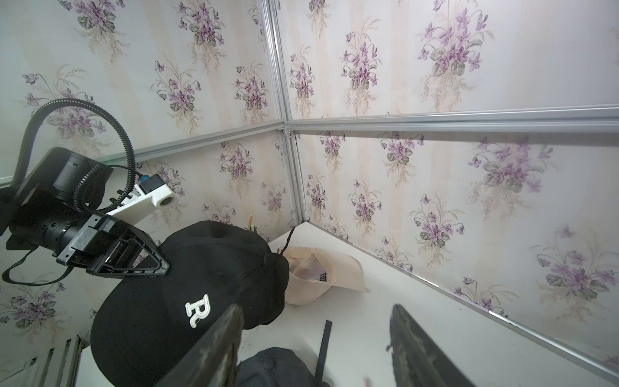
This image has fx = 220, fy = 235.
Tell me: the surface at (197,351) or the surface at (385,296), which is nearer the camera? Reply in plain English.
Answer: Looking at the surface at (197,351) and the surface at (385,296), the camera sits closer to the surface at (197,351).
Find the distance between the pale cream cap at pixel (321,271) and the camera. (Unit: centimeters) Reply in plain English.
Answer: From where the picture was taken, the pale cream cap at pixel (321,271) is about 63 cm away.
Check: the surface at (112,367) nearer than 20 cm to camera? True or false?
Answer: False
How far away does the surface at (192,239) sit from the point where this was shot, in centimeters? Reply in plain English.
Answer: The surface at (192,239) has a depth from the camera of 33 cm.
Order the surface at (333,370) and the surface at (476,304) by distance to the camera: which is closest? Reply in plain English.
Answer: Comparing the surface at (333,370) with the surface at (476,304), the nearer to the camera is the surface at (333,370).
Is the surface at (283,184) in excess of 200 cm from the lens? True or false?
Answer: False
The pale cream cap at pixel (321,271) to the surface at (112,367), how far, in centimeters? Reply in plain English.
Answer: In the real scene, the pale cream cap at pixel (321,271) and the surface at (112,367) are separated by 46 cm, point to point.
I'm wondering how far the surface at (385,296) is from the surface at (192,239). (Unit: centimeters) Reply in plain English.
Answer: The estimated distance from the surface at (385,296) to the surface at (192,239) is 46 cm.
